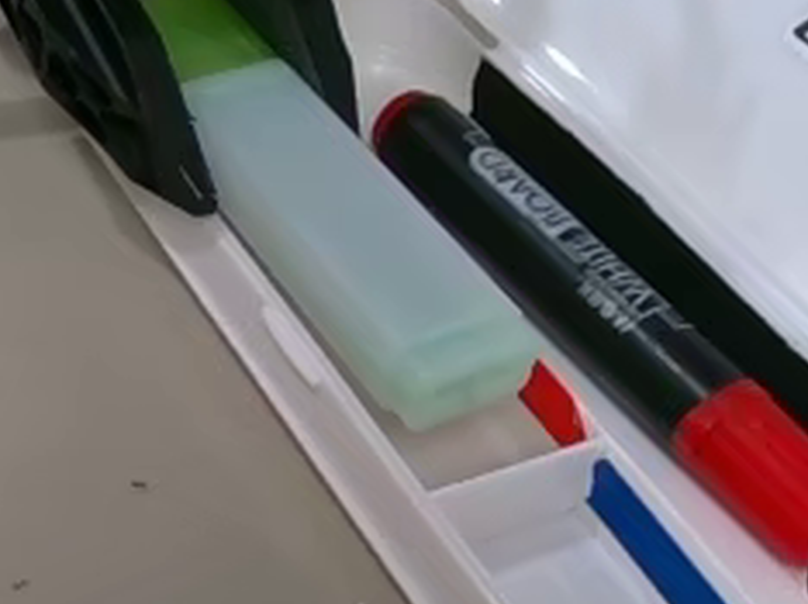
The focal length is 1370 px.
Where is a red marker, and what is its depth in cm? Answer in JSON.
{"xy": [678, 388], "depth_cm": 24.1}
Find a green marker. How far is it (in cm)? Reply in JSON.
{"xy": [419, 326], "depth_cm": 23.3}
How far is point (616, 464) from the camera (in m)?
0.23
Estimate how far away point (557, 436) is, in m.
0.24
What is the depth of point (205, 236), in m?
0.25
